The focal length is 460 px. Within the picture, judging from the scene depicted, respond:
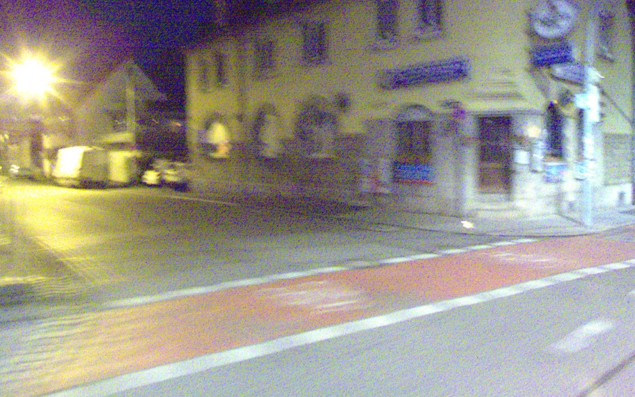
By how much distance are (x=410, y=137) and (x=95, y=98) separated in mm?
39862

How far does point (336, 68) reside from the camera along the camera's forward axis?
1564cm

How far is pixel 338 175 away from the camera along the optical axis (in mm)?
16008

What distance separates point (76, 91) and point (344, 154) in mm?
41396

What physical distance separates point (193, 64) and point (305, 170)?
1054cm

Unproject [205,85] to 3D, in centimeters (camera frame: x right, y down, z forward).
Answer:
(-567, -549, 2325)

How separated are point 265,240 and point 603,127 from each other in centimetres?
1277

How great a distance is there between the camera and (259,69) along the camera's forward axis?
19636 mm

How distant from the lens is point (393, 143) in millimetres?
14109

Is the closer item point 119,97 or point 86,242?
point 86,242

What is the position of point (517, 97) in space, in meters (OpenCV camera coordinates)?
(5.20, -2.52, 11.94)

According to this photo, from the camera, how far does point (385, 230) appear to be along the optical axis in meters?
10.5

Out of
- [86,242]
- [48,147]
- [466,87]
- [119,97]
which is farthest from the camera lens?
[48,147]

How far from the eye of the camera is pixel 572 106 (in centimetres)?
1382

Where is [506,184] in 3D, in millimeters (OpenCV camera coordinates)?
(5111, -384, 12628)

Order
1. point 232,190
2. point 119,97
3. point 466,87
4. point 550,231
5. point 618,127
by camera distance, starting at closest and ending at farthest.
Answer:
point 550,231, point 466,87, point 618,127, point 232,190, point 119,97

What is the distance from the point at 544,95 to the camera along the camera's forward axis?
12541mm

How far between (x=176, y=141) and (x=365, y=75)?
24.7m

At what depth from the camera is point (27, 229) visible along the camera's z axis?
11375 mm

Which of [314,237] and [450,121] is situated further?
[450,121]

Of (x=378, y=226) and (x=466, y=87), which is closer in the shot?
(x=378, y=226)

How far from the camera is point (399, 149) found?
1406cm

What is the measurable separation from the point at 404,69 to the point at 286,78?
232 inches
